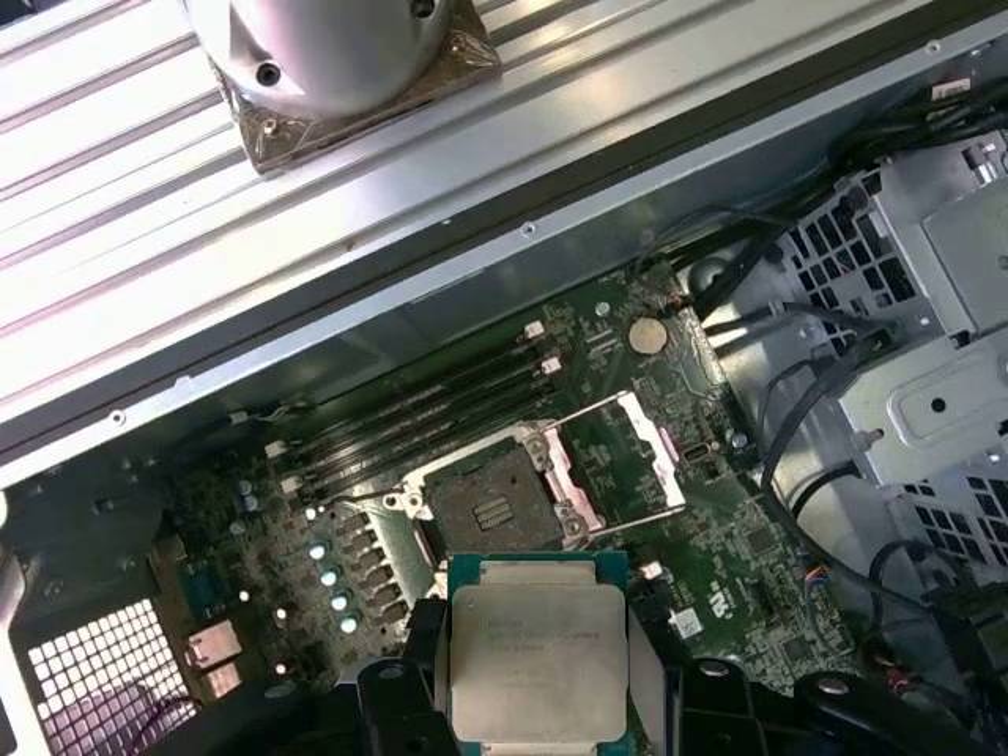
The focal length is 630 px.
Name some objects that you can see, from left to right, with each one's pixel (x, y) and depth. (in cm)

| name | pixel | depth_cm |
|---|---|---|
| silver metal dome | [300, 59] | 31.7 |
| black RAM slot | [440, 403] | 33.4 |
| CPU socket | [514, 489] | 32.8 |
| green computer motherboard | [592, 416] | 33.3 |
| black cable | [840, 318] | 31.6 |
| black cable | [849, 468] | 33.4 |
| black cable | [917, 550] | 33.9 |
| metal drive bracket | [917, 413] | 24.9 |

